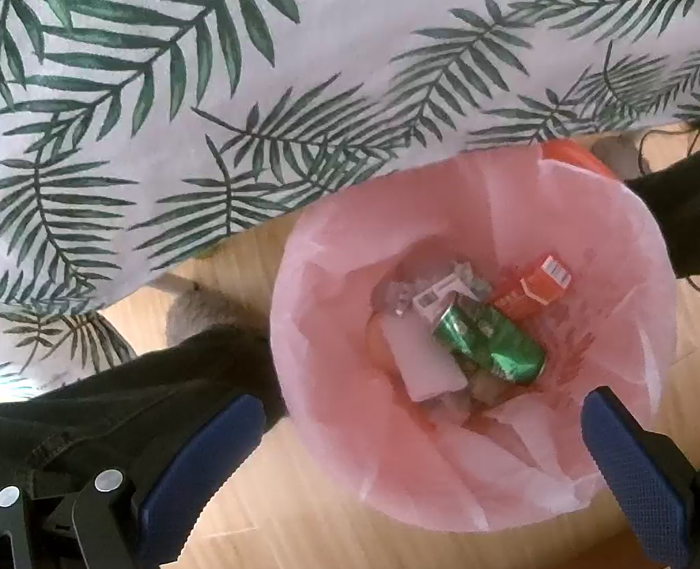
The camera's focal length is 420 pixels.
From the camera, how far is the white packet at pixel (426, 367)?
About 0.446 meters from the camera.
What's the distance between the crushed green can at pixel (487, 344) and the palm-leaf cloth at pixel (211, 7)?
Straight line: 0.415 meters.
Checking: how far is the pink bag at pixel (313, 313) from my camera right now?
The camera is 0.302 meters from the pink bag at pixel (313, 313).
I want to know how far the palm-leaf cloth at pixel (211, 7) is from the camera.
Approximately 0.104 meters.
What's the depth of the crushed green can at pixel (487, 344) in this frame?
The camera is 0.438 meters from the crushed green can at pixel (487, 344).
